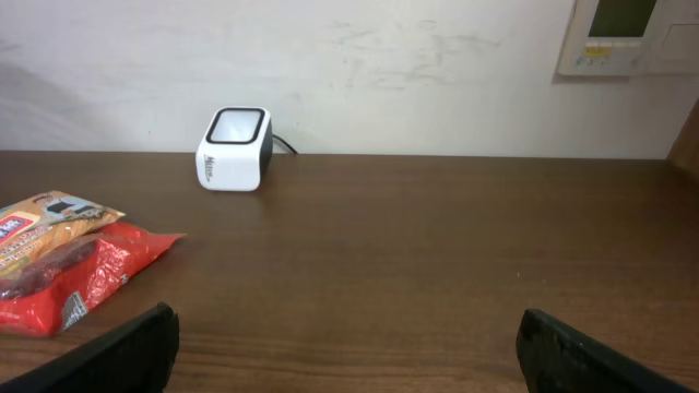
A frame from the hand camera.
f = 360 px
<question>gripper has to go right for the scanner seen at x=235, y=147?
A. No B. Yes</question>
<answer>A.</answer>
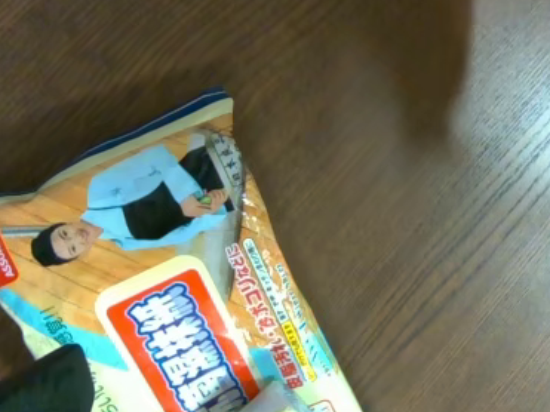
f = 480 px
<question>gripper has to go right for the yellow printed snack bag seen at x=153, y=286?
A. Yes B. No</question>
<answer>B.</answer>
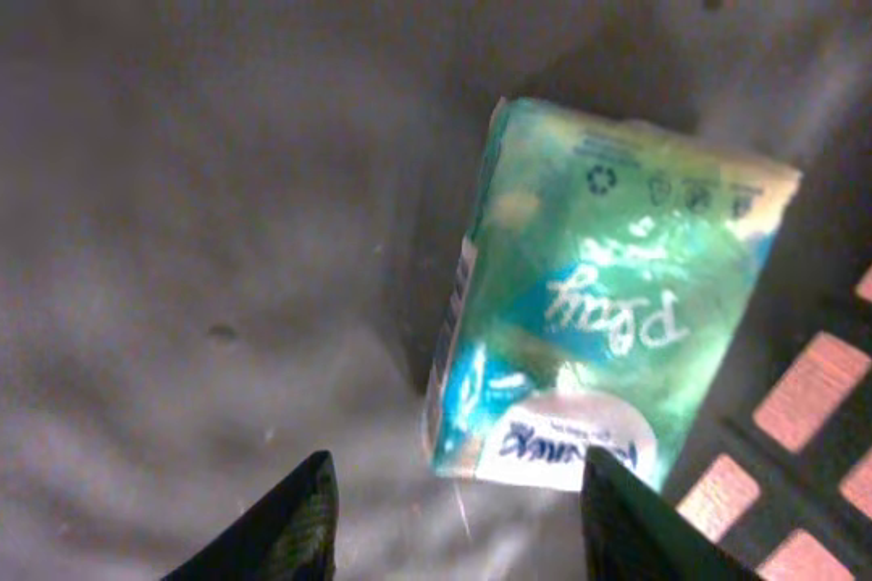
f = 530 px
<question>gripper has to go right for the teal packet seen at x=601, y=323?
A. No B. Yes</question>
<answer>B.</answer>
